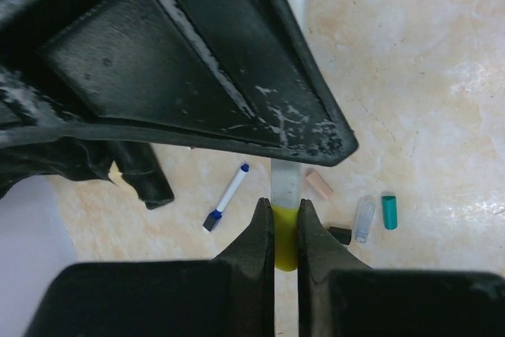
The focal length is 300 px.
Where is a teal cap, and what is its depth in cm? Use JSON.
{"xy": [388, 199], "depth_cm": 27.6}
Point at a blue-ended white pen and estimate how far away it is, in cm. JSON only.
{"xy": [214, 215], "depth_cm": 36.4}
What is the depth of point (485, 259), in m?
0.265
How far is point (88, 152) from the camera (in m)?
0.365
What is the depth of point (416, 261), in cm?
29.0
